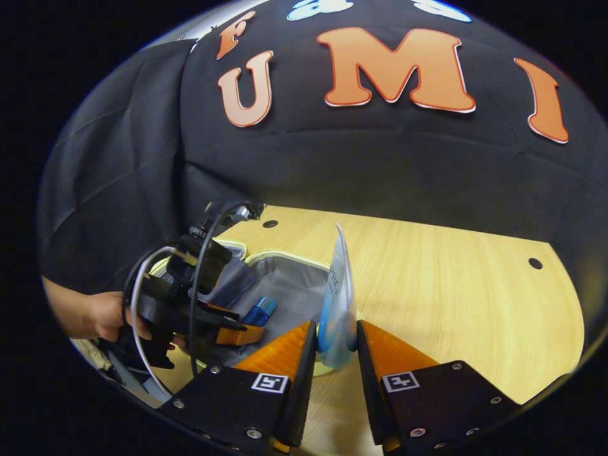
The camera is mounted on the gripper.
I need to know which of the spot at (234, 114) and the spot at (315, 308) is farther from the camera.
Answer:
the spot at (234, 114)
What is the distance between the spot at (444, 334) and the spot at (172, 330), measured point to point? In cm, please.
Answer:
39.5 cm
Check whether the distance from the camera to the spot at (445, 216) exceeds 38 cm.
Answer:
yes
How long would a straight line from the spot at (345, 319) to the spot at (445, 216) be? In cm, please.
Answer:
57.8 cm
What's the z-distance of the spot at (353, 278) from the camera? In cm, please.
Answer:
42.0 cm
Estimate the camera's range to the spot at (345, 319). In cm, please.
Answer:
10.8 cm
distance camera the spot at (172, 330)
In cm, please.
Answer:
15.1 cm
